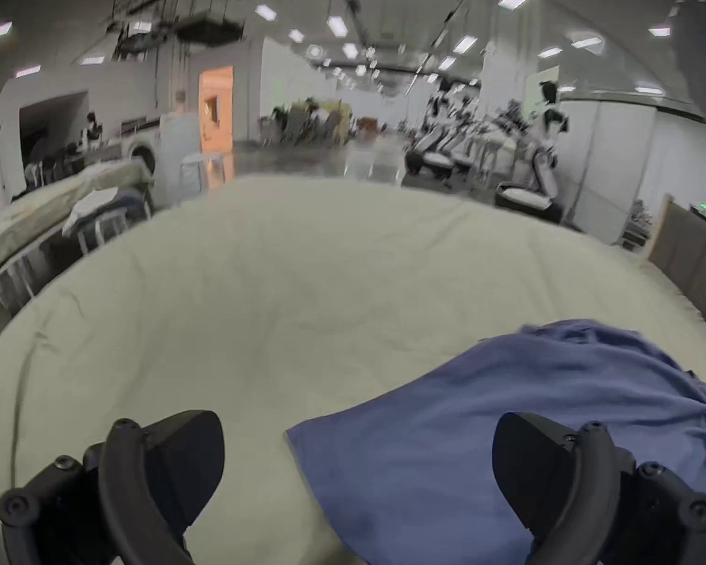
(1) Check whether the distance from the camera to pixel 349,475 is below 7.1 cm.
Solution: No
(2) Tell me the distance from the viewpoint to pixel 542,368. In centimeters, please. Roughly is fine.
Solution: 22 cm
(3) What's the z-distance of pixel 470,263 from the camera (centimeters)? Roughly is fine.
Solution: 44 cm
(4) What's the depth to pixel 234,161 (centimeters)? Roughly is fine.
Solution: 450 cm
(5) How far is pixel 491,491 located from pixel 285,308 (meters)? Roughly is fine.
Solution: 0.28 m
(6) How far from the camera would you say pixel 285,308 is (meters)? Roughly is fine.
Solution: 0.31 m
